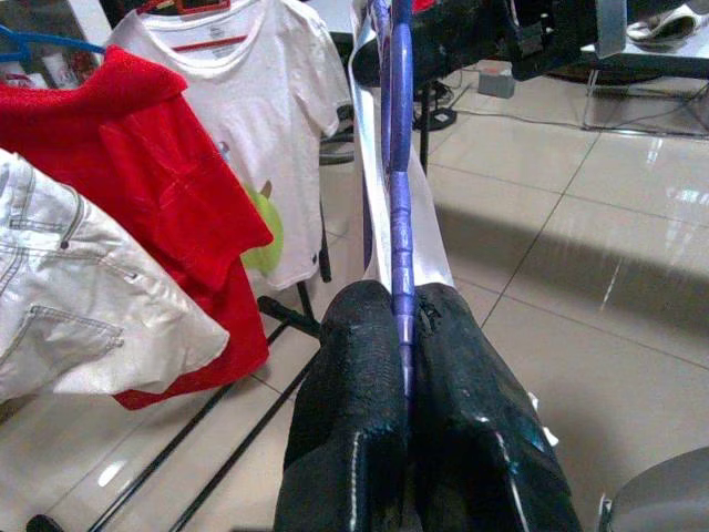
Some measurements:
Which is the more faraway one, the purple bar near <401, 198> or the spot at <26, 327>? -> I'd go with the spot at <26, 327>.
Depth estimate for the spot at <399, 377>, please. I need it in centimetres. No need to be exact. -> Approximately 6 cm.
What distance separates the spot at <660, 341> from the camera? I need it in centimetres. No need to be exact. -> Maybe 103 cm.
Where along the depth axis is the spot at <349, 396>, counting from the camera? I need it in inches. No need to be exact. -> Roughly 2 in from the viewpoint.
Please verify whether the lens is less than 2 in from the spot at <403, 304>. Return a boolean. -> False
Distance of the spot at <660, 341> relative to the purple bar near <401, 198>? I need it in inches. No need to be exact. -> Approximately 46 in.
